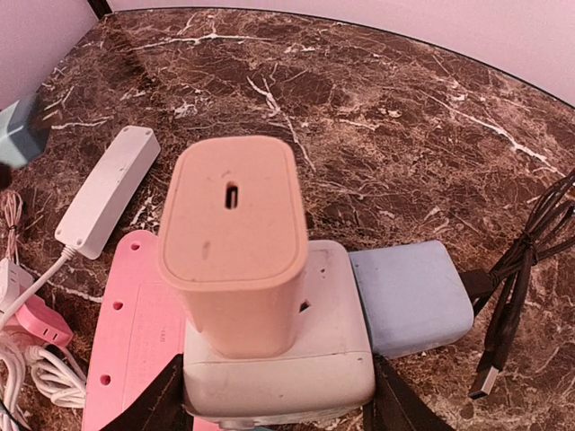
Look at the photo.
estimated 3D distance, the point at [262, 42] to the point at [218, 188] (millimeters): 425
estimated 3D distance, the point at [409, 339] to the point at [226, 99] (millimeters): 353
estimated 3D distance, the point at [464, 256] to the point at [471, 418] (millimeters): 161
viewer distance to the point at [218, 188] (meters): 0.06
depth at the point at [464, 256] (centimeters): 27
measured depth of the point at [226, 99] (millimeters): 367
